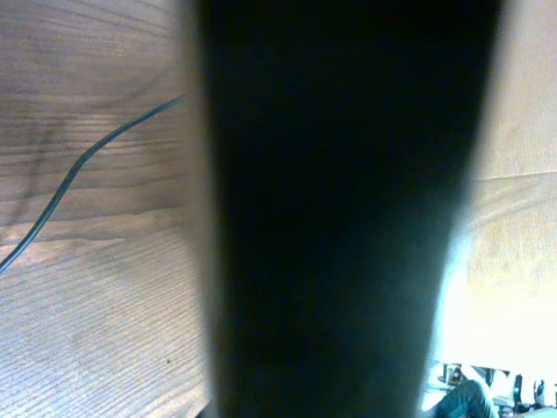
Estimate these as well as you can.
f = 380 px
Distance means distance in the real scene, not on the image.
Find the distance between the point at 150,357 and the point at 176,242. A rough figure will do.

11 centimetres

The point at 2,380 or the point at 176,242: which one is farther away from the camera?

The point at 176,242

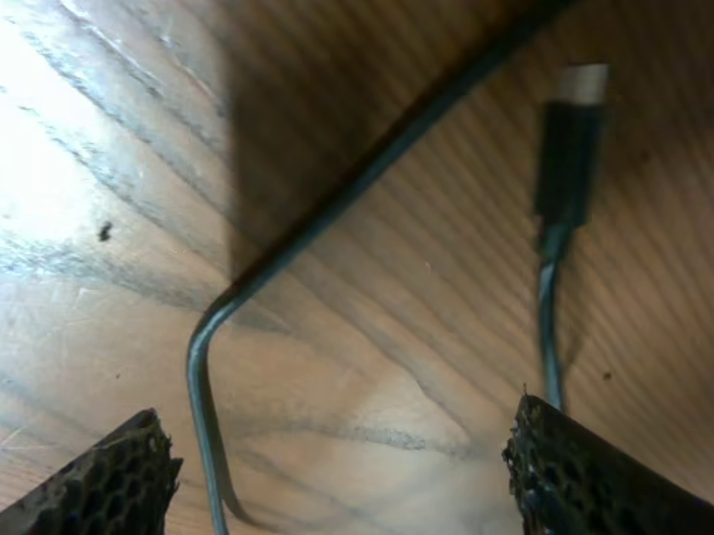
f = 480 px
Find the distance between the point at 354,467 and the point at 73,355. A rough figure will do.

11 centimetres

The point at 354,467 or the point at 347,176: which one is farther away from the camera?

The point at 354,467

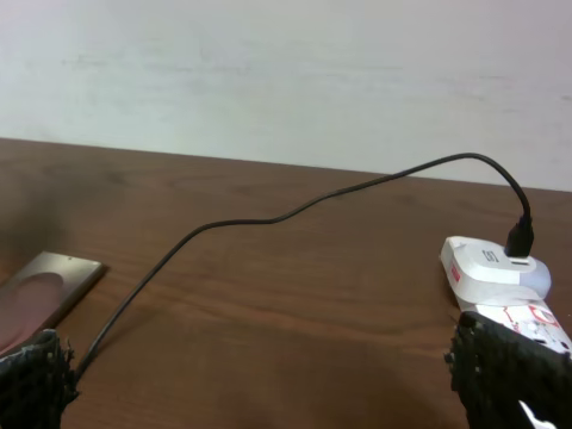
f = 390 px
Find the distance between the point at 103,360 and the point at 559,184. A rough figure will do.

61 centimetres

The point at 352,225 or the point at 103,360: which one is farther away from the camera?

The point at 352,225

